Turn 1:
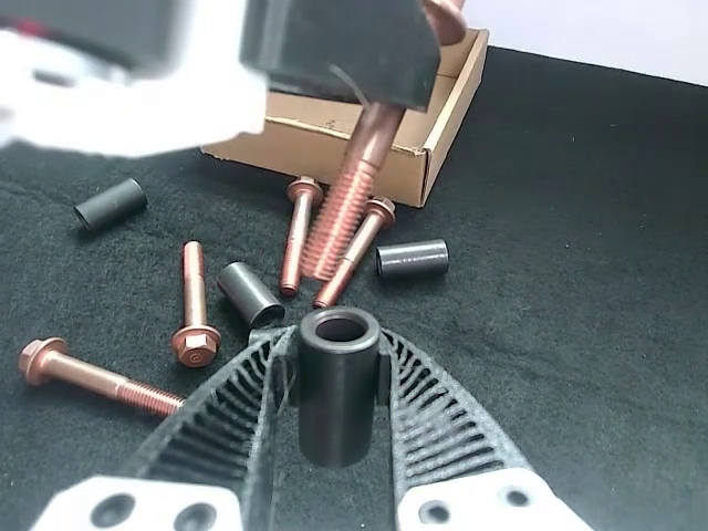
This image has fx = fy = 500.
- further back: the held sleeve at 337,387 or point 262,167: point 262,167
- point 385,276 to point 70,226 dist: 7.8 inches
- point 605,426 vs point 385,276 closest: point 605,426
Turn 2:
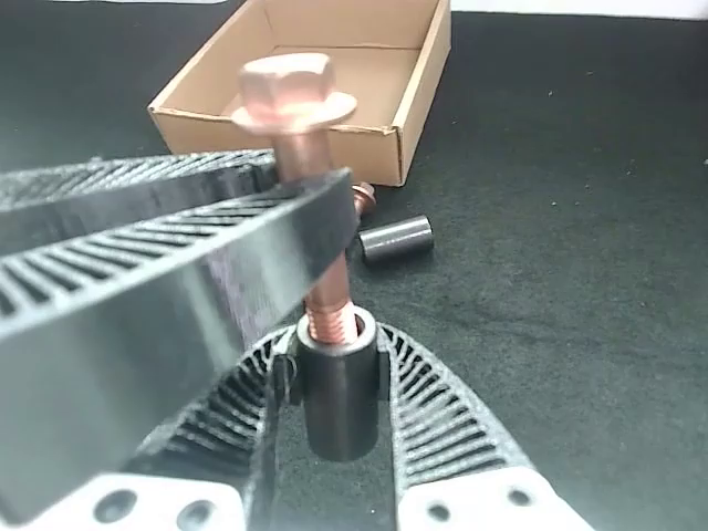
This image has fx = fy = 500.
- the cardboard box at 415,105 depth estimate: 11.8 inches
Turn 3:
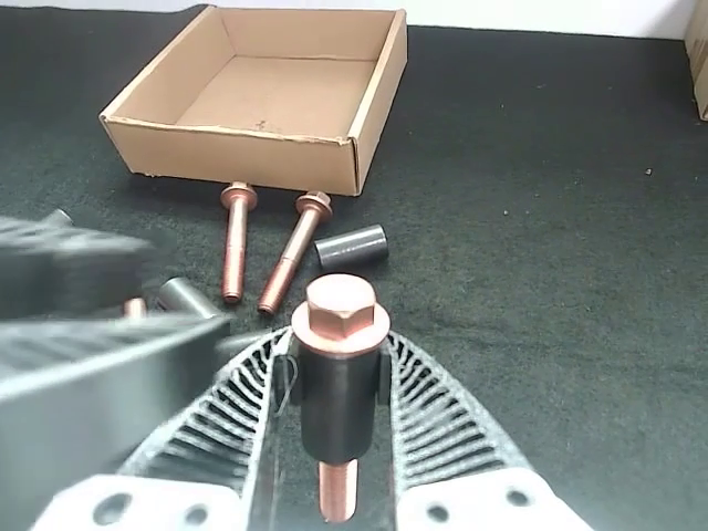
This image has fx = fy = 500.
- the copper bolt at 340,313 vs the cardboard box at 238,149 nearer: the copper bolt
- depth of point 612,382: 8.3 inches
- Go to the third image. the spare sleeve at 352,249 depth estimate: 10.2 inches
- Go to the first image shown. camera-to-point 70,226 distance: 12.2 inches
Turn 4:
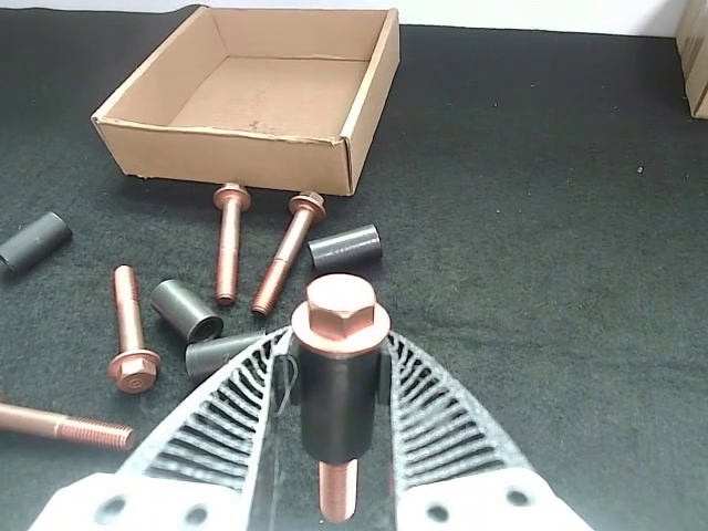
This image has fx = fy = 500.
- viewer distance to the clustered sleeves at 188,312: 9.3 inches
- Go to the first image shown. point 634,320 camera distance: 9.8 inches
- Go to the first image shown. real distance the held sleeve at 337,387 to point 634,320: 7.7 inches
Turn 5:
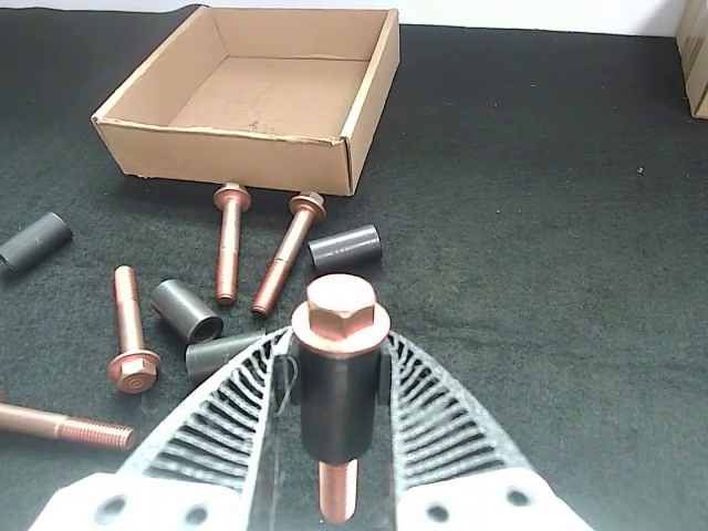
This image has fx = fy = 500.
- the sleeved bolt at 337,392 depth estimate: 4.6 inches
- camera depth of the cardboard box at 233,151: 11.2 inches
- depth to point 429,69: 15.8 inches
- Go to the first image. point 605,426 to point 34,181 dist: 14.0 inches
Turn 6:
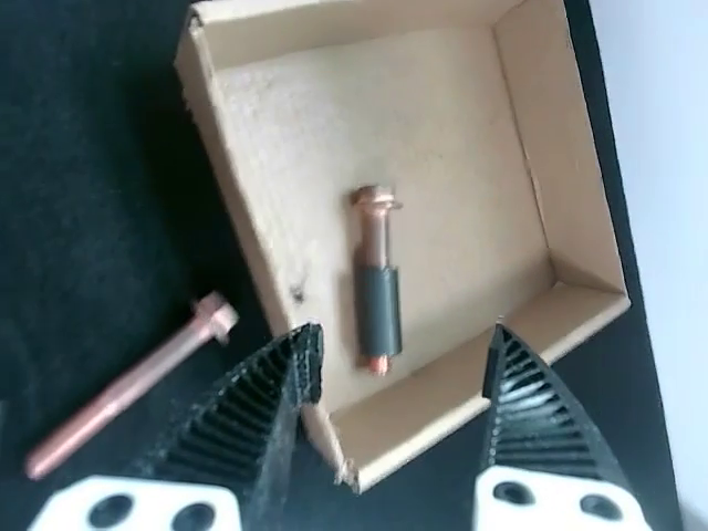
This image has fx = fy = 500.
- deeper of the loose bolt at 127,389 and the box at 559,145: the box
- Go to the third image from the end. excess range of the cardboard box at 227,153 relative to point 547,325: 2.2 inches
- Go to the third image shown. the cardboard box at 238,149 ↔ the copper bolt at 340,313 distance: 7.9 inches
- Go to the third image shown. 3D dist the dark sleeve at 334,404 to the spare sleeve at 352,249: 5.7 inches
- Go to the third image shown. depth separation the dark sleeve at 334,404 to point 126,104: 7.8 inches
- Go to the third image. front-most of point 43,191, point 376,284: point 376,284
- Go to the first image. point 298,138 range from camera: 11.4 inches
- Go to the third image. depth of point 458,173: 12.3 inches
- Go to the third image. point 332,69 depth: 15.6 inches
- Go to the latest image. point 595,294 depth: 10.7 inches
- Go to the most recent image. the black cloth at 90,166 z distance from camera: 7.0 inches
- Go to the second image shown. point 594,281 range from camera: 9.5 inches
